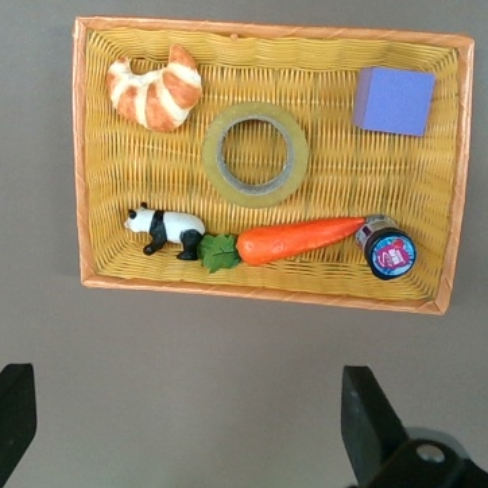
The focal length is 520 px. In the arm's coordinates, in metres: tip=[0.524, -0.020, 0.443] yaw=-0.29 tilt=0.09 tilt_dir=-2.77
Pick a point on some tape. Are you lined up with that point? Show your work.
Tape: at (239, 193)
Going straight down, the gripper lands at: (239, 201)
Gap right in the image: about 0.000 m
Gap up in the image: about 0.009 m
Image right, in the arm's axes = (cos(yaw), sin(yaw)) = (cos(-0.29), sin(-0.29)) = (0.958, -0.286)
Image up, in the arm's axes = (-sin(yaw), cos(yaw)) = (0.286, 0.958)
Move = gap right * image right + gap up * image up = 0.000 * (0.958, -0.286) + 0.009 * (0.286, 0.958) = (0.003, 0.009) m
Target = tip + move = (0.524, -0.020) + (0.003, 0.009) = (0.527, -0.011) m
Length of the move = sqrt(0.003^2 + 0.009^2) = 0.009 m
Lined up (within 0.02 m)? 0.009 < 0.02, so yes
